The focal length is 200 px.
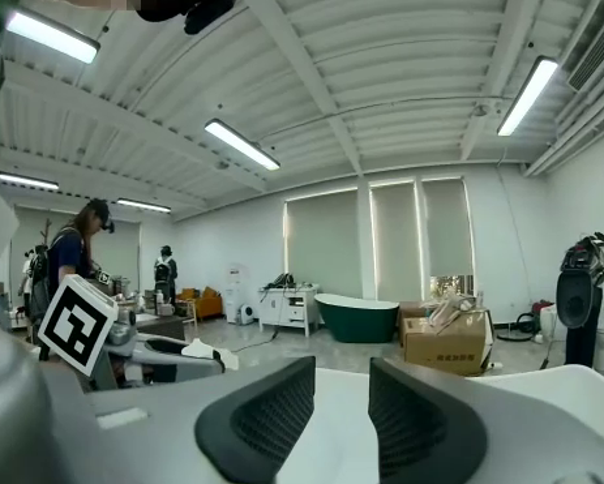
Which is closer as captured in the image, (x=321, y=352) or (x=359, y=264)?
(x=321, y=352)

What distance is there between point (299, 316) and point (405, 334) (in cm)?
213.1

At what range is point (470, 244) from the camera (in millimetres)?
2448

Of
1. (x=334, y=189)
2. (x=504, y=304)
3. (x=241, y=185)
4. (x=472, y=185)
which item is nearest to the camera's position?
(x=504, y=304)

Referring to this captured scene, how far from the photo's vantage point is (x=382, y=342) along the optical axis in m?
2.30

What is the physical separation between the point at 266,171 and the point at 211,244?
95.19 inches

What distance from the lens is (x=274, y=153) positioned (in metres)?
3.36

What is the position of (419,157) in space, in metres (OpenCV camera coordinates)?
(1.942, -1.510, 2.888)

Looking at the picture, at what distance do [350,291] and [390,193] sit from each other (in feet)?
6.28

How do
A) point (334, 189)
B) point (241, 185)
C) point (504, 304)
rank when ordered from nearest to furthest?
point (504, 304) < point (334, 189) < point (241, 185)

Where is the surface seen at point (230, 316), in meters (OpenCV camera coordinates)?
(-1.648, 1.624, 4.251)

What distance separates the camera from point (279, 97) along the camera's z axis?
7.187 ft

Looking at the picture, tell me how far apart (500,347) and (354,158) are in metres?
3.40

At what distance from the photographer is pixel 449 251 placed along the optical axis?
2605 millimetres

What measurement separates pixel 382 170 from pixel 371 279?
77.08 inches

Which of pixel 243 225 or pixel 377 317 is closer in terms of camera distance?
pixel 377 317

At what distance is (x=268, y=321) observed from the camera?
371.8cm

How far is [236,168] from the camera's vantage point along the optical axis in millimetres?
3690

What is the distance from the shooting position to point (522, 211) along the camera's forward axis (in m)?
2.02

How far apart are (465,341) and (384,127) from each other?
288.6 cm

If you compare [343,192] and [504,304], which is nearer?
[504,304]

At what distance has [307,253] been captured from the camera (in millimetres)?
3861

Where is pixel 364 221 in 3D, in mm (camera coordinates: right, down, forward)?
(1094, -384, 3372)
